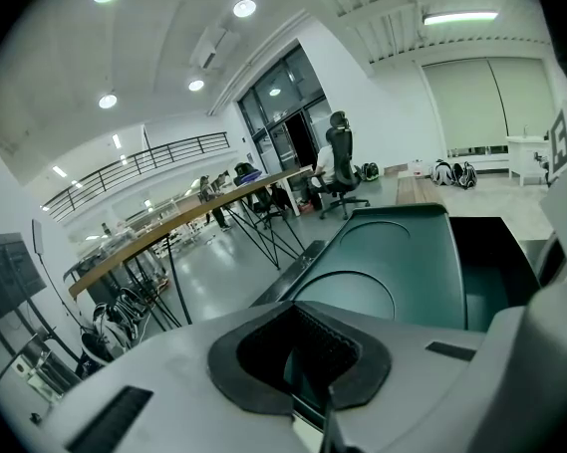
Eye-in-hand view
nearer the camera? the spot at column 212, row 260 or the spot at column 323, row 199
The spot at column 212, row 260
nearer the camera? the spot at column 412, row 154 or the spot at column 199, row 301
The spot at column 199, row 301
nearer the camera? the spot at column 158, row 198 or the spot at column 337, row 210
The spot at column 337, row 210
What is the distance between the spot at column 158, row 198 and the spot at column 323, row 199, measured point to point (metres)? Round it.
5.9 metres
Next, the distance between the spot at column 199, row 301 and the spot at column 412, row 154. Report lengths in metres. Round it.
4.8 metres
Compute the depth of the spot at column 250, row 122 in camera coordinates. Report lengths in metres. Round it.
5.3 metres
